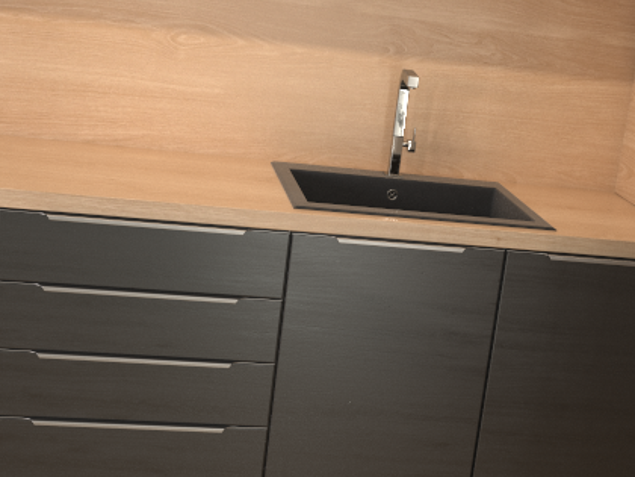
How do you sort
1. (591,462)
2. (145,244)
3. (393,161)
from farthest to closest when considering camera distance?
(393,161)
(591,462)
(145,244)

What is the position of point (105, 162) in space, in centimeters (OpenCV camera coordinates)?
(-50, -18, 327)

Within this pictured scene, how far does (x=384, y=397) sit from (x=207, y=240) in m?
0.56

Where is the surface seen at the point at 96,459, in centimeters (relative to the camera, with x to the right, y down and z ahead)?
(-49, 49, 307)

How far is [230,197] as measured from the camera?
10.0 ft

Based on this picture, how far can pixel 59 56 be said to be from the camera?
11.2 ft

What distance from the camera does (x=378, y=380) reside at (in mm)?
3112

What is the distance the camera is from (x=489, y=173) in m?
3.64

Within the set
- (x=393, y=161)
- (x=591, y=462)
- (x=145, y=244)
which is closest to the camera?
(x=145, y=244)

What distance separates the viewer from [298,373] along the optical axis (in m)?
3.08

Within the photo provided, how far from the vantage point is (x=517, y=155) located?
364 centimetres

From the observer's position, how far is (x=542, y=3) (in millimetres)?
3541

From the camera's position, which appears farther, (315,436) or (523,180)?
(523,180)

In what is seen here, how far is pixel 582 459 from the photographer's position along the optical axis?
3238mm

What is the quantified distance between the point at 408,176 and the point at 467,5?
1.57 ft

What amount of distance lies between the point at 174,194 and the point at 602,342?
106 cm

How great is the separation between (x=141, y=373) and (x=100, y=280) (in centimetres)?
23

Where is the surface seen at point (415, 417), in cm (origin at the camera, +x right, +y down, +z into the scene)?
(23, 42, 315)

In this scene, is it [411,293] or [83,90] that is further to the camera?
[83,90]

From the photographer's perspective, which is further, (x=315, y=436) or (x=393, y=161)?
(x=393, y=161)

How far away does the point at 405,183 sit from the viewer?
3.49 m

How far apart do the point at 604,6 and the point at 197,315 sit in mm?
1418

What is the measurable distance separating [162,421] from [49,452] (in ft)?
0.83
